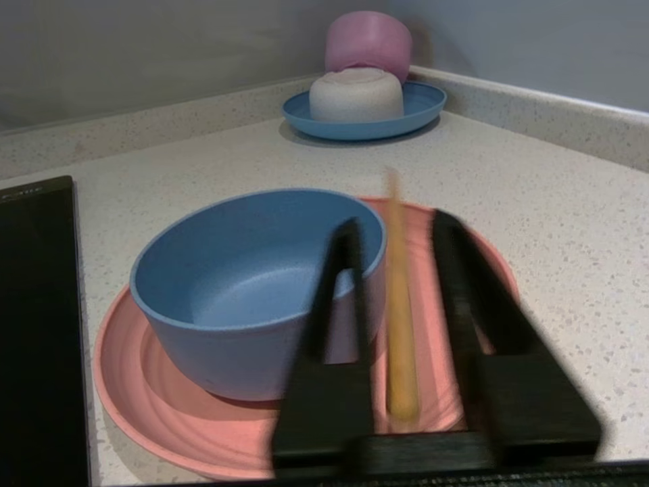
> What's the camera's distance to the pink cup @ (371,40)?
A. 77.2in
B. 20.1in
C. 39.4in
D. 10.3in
B. 20.1in
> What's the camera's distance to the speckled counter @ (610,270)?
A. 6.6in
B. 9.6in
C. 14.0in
B. 9.6in
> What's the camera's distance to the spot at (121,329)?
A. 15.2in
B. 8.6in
B. 8.6in
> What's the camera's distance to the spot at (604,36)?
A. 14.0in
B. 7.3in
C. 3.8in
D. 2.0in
A. 14.0in
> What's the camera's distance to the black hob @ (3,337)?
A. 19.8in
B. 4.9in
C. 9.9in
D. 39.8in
C. 9.9in
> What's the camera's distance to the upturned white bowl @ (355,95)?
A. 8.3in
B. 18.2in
B. 18.2in
